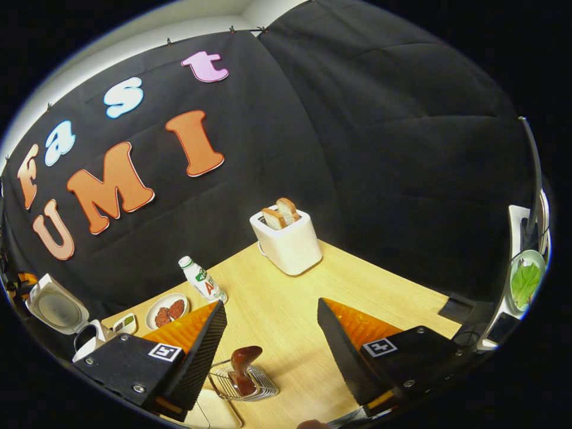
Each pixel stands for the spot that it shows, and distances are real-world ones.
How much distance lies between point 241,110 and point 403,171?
28.18 inches

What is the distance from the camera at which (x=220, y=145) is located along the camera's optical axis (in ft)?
2.27

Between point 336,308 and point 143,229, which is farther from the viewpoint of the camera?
point 143,229

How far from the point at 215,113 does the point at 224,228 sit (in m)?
0.56

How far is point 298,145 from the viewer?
83.8 cm

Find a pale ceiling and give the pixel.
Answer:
(134, 42)

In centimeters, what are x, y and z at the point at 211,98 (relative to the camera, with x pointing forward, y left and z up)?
(63.3, 30.3, 57.4)

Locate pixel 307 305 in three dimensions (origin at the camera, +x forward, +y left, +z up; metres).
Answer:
(0.368, -0.050, -0.223)

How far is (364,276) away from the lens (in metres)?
0.39

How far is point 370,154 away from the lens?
0.68m

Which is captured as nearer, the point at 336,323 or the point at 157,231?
the point at 336,323

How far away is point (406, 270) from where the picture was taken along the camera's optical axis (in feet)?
2.44

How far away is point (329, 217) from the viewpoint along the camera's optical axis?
3.217ft

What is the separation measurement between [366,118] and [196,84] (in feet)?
2.41

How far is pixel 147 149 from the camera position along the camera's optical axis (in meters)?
0.55

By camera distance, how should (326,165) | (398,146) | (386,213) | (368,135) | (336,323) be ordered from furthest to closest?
1. (326,165)
2. (386,213)
3. (368,135)
4. (398,146)
5. (336,323)

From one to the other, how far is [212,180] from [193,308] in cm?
54.3

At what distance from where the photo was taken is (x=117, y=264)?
0.55m
